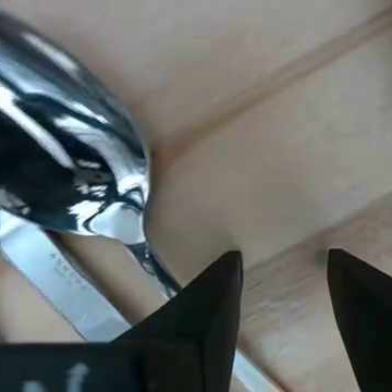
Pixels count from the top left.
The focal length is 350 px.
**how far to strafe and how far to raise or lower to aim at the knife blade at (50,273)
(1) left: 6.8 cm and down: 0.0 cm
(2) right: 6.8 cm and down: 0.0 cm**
1

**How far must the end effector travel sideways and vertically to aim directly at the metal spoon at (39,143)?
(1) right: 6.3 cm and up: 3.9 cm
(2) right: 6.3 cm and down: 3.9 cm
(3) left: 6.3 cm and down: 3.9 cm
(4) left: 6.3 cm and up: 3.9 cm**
4

